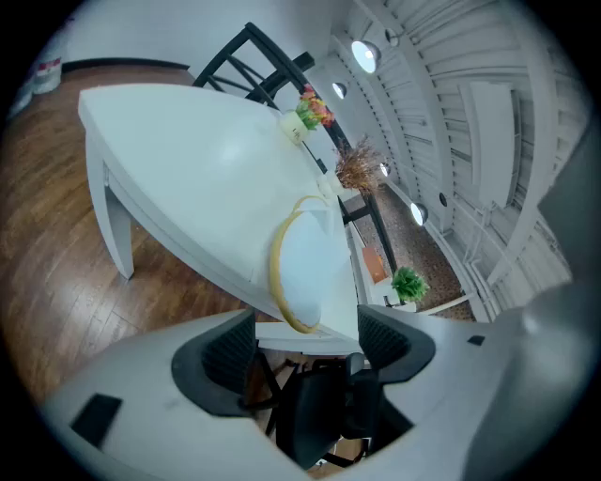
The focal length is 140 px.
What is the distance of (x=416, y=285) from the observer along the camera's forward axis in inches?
24.88

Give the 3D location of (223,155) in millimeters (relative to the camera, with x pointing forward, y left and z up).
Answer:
(163, 107, 114)

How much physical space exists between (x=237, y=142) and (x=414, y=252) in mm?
4820

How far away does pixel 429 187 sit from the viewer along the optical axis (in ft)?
11.570

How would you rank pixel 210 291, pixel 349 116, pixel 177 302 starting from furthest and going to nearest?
pixel 349 116, pixel 210 291, pixel 177 302

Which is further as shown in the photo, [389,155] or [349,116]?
[389,155]

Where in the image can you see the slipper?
(305, 273)

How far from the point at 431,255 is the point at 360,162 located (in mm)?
4422

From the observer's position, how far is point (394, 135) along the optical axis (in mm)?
3518

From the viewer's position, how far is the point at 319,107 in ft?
1.314

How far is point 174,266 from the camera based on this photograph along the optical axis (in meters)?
0.627

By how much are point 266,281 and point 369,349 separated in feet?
0.393

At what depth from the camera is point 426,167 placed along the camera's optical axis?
3166 millimetres

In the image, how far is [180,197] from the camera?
3.89 inches

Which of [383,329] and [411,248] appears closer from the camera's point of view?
[383,329]

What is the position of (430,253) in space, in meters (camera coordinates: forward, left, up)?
(3.191, -3.633, -0.405)

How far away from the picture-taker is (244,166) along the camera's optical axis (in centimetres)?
19.4

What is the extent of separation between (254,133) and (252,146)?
65 mm
